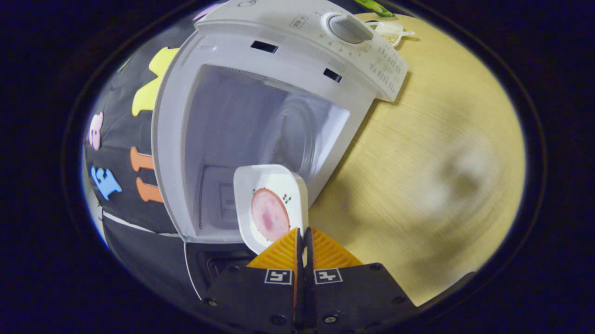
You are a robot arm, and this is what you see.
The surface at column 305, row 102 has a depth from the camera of 26.6 centimeters.
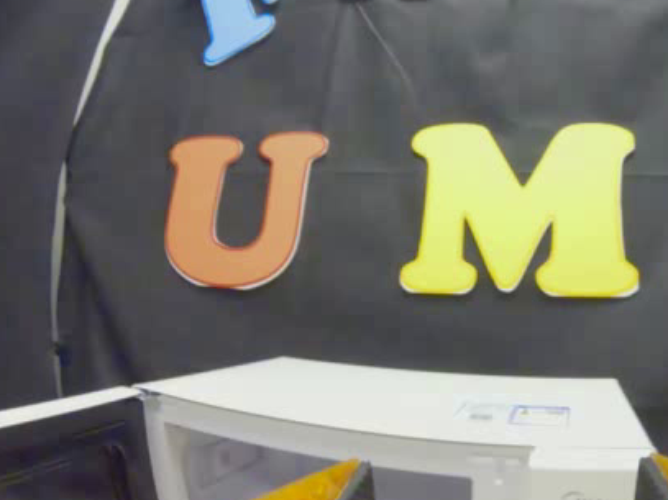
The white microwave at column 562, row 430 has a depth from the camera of 30.9 centimeters.
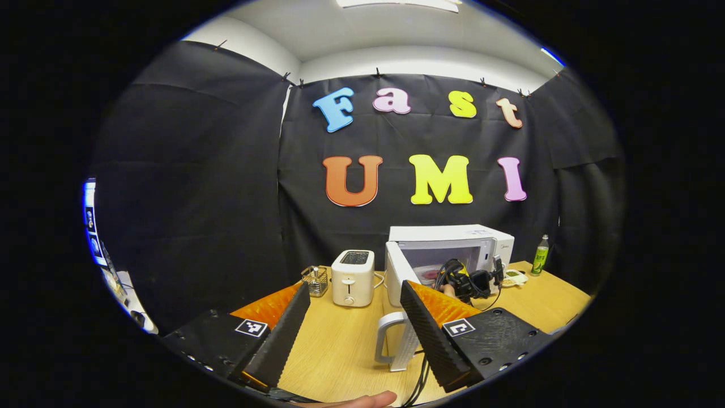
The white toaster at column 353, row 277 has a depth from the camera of 45.9 centimeters.
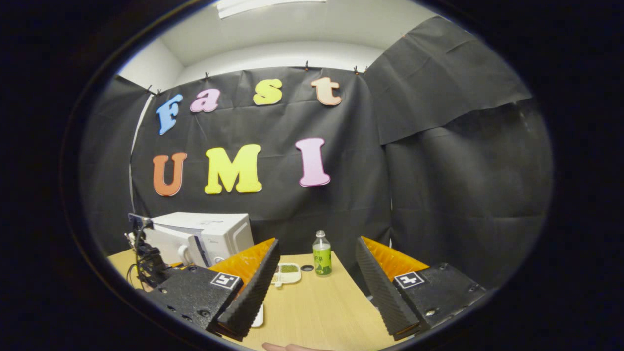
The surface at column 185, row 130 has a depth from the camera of 73.4 centimeters.
